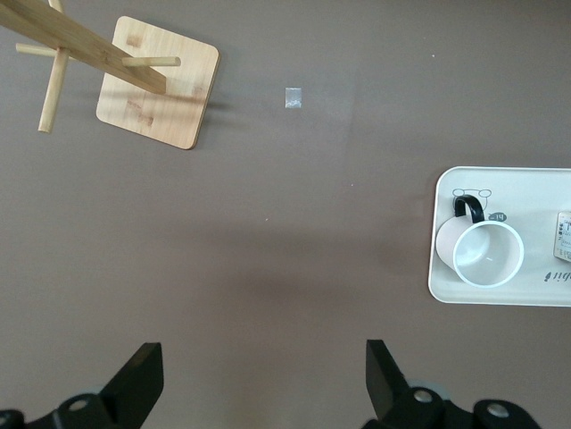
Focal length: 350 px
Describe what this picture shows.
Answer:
A grey-brown surface seen from above holds a wooden stand with pegs and a white tray carrying a mug, with two black gripper fingers at the bottom edge.
Depth reading at the wooden rack at (156,94) (inches)?
Answer:
20.8 inches.
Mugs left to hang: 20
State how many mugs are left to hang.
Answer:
There are 20 mugs left to hang.
what depth is the point at (285,317) at
Report lengths in inches.
Answer:
22.9 inches.
how far is the point at (455,360) from the point at (234,177) in real life
Report lengths in inches.
Answer:
18.9 inches.
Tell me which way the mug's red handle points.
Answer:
The mug's handle is black, not red, and it points toward the top of the photo.
